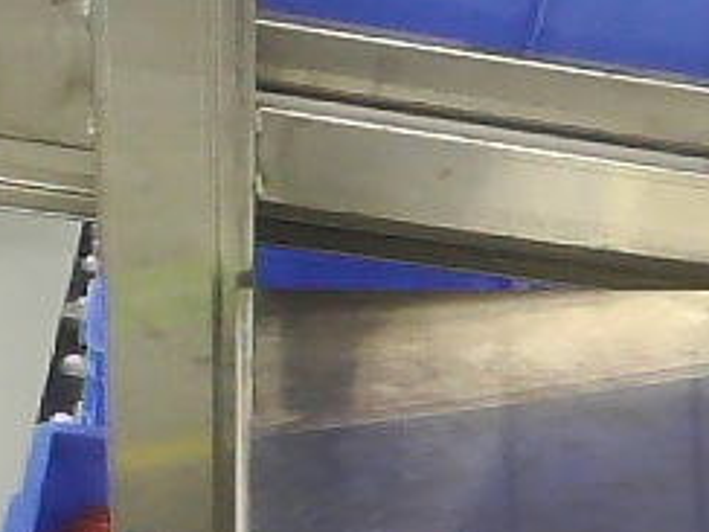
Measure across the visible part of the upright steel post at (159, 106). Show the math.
Real size ≈ 6.2 cm
Endpoints: (94, 106), (254, 106)
Apparent size = 254 − 94 = 160 px
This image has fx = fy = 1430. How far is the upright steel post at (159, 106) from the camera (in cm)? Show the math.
Distance = focal length × real size / apparent size = 1430 × 6.2 / 160 = 55.4 cm
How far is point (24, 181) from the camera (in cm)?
61.6
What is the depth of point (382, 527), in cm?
40.1
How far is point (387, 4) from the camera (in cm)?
65.1
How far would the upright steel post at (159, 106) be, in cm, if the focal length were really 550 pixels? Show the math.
Distance = focal length × real size / apparent size = 550 × 6.2 / 160 = 21.3 cm
